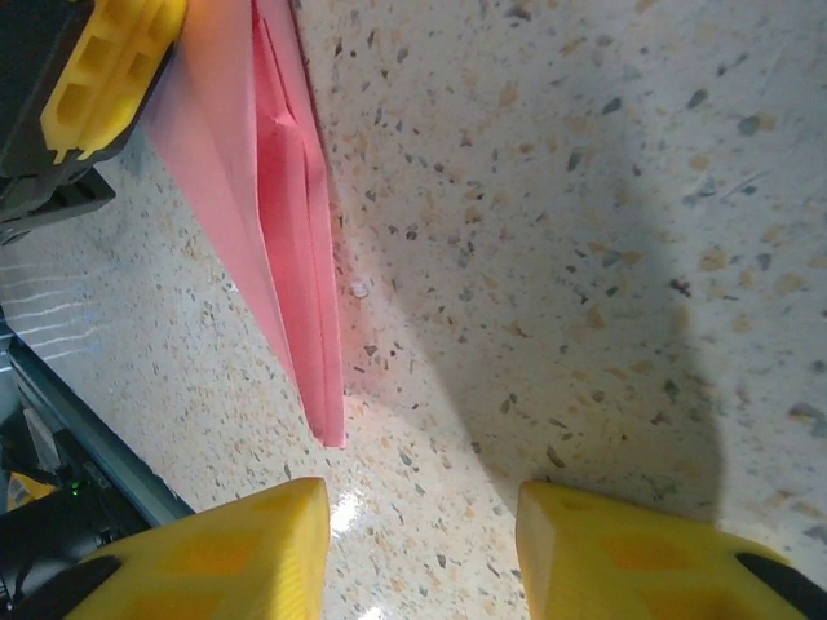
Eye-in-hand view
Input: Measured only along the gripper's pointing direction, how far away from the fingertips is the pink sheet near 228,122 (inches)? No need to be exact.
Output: The pink sheet near 228,122 is 2 inches ahead.
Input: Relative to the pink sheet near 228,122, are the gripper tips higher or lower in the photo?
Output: In the photo, the gripper tips appear lower than the pink sheet near 228,122.
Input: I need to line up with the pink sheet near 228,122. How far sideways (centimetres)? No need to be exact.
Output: 5 centimetres left.
